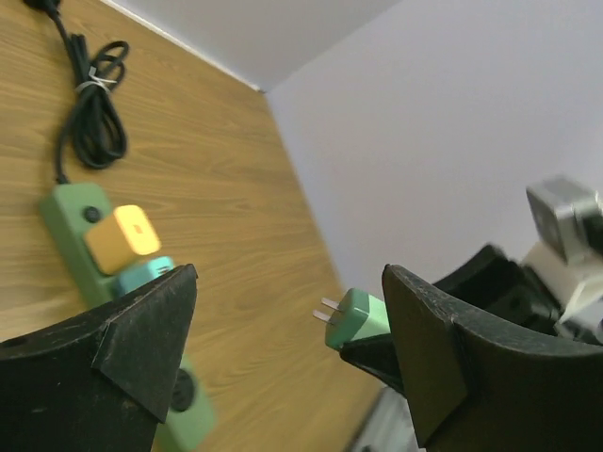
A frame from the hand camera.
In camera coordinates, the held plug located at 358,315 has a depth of 237 millimetres.
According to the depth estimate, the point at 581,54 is 635 millimetres from the camera.
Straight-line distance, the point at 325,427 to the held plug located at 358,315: 374 millimetres.
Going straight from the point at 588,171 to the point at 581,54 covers 205 millimetres.
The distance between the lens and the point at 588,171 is 638 millimetres.
